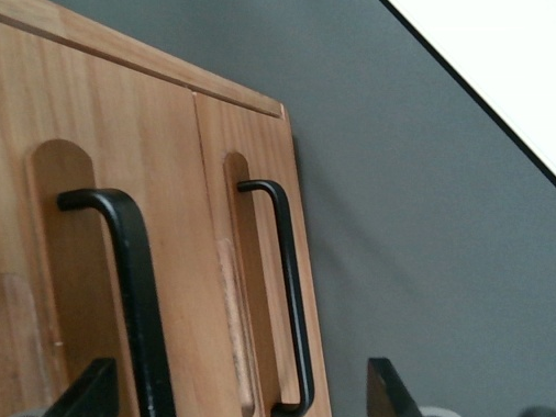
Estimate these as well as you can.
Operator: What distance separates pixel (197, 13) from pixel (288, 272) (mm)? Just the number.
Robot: 313
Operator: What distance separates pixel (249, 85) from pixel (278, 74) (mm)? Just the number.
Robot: 32
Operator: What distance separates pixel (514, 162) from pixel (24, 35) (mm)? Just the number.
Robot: 342
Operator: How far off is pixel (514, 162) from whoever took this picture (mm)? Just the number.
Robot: 344
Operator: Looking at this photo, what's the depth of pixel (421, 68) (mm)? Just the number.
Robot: 367
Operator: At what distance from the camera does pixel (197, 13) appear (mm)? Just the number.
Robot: 451
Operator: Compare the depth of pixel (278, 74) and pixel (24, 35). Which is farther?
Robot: pixel (278, 74)
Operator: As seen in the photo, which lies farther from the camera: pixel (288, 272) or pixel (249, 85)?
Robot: pixel (249, 85)
